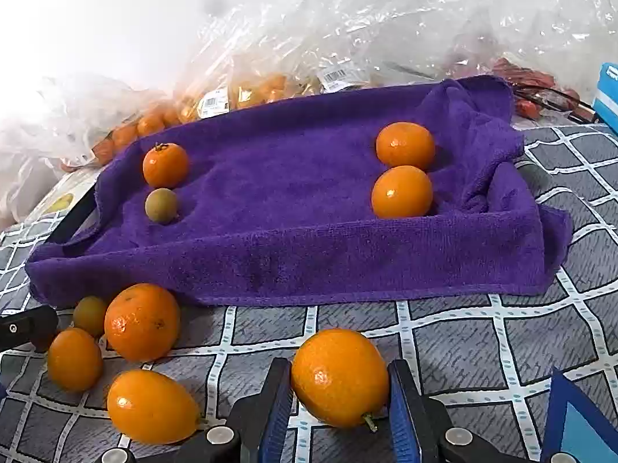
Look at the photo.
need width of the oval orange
Roughly 0.031 meters
